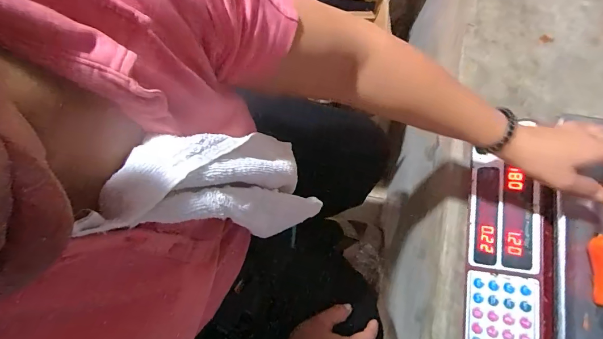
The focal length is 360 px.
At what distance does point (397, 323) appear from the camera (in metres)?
0.667

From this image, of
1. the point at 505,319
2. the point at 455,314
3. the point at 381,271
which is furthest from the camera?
the point at 381,271

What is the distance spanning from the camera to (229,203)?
22.8 cm

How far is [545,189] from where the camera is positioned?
0.459 meters

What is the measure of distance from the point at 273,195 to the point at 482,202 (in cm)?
35.7

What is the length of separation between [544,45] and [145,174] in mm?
686

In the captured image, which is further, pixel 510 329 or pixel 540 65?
pixel 540 65

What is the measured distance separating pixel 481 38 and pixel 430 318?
46.9 centimetres

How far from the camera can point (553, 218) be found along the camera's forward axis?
44.9 centimetres

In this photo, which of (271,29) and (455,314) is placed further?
(455,314)

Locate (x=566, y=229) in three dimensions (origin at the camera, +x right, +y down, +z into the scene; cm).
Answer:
(32.5, 7.4, 44.0)

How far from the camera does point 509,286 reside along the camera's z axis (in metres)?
0.460

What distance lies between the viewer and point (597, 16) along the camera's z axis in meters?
0.620

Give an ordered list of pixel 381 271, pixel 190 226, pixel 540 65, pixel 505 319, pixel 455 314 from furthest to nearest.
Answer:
pixel 381 271, pixel 540 65, pixel 455 314, pixel 505 319, pixel 190 226

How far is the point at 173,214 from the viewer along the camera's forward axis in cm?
20.2

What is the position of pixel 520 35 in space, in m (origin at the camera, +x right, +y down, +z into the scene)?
(0.378, -0.230, 0.618)

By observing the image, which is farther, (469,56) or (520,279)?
(469,56)

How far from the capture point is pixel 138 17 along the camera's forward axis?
183 millimetres

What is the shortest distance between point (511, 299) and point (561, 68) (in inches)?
16.06

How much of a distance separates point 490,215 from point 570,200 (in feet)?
0.303

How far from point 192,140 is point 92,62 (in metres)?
0.063

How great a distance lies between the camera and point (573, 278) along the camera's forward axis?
1.412 feet

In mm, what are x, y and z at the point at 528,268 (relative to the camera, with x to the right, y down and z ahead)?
(288, 125, 454)
